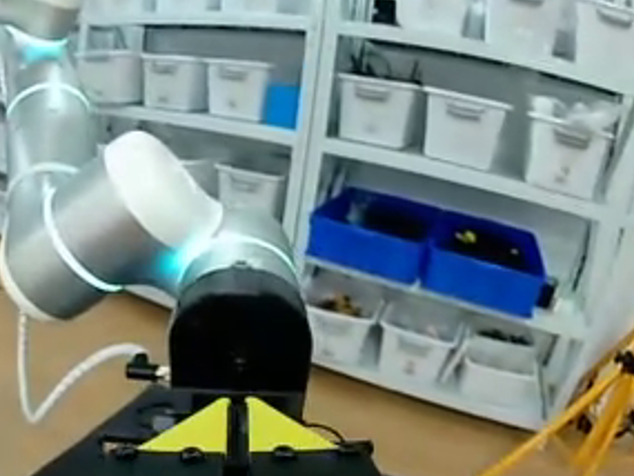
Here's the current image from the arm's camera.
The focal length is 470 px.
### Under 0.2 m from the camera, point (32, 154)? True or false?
False

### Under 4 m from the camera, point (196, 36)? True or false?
True

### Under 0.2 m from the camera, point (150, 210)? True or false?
False

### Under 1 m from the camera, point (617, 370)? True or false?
False

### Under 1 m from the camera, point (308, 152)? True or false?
False

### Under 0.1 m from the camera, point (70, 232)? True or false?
False

